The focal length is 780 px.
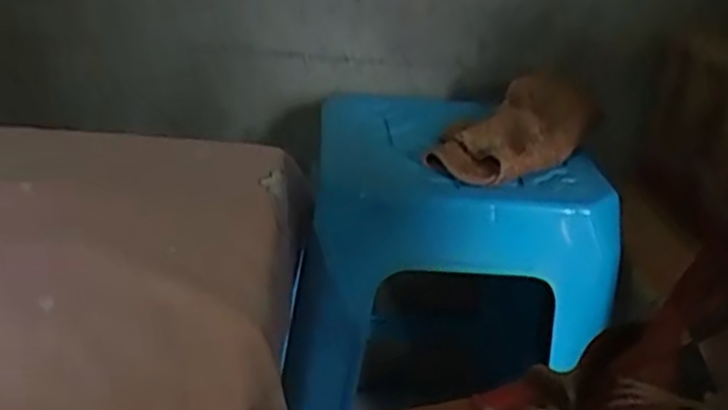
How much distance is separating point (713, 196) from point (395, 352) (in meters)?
0.513

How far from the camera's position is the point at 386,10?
0.945 meters

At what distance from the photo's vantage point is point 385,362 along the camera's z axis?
1.125 m

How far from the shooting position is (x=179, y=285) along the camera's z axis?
47.8 cm

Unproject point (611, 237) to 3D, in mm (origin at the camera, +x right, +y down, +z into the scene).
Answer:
(229, 30, 720)

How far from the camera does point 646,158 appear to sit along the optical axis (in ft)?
2.840

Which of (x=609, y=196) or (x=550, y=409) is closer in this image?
(x=550, y=409)

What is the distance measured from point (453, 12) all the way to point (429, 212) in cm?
35.1

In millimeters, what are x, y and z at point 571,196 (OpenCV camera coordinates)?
(192, -8, 717)

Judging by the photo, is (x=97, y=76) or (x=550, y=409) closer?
(x=550, y=409)

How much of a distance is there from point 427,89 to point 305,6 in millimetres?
193

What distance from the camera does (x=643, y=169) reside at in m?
0.859

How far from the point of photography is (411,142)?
0.809 meters

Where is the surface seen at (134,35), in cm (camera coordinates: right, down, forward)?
(-22.8, -16.8, 77.3)

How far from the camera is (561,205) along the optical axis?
2.301 feet

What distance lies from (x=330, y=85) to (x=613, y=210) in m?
0.428

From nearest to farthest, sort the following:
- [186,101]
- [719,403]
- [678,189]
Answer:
[719,403]
[678,189]
[186,101]

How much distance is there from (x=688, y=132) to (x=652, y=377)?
0.679 m

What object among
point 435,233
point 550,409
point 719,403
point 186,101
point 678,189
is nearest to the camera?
point 719,403

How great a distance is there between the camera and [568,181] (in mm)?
736

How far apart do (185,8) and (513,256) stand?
0.390 metres

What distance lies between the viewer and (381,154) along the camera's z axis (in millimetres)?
760
